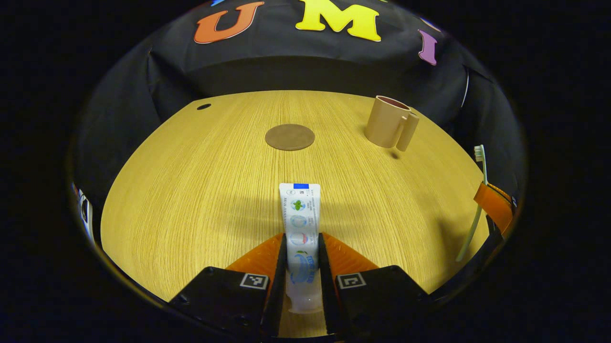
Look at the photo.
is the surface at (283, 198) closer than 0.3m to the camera Yes.
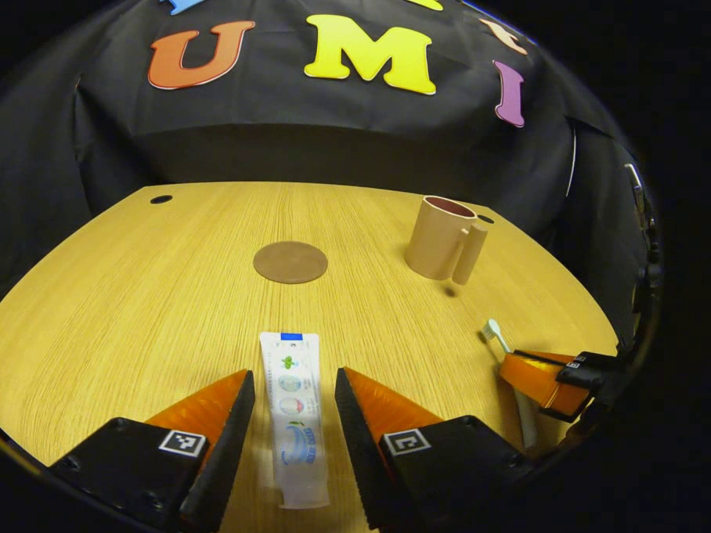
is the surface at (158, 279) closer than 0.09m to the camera No.
